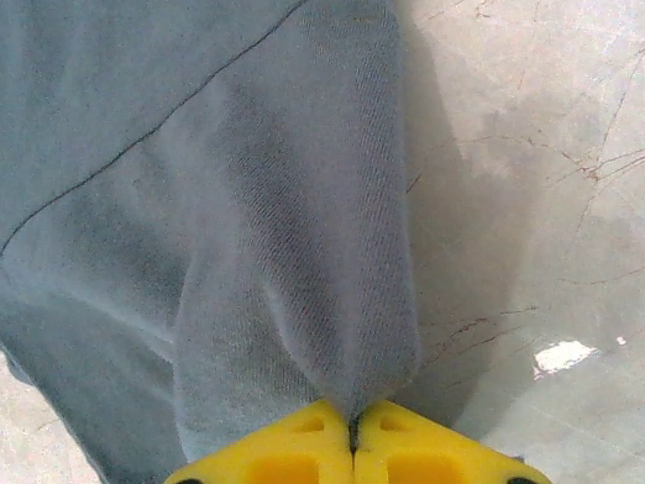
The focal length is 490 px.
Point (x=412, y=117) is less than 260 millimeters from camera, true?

yes

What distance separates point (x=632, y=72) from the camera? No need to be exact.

Looks like 112 millimeters.

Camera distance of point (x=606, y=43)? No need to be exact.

Approximately 113 millimeters.

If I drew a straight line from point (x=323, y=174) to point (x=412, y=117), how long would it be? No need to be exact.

Approximately 31 millimeters.

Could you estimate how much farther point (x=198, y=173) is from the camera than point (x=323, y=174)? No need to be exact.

The gap is 26 millimeters.

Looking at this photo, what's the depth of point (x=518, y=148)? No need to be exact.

Point (x=518, y=148) sits about 125 millimeters away.

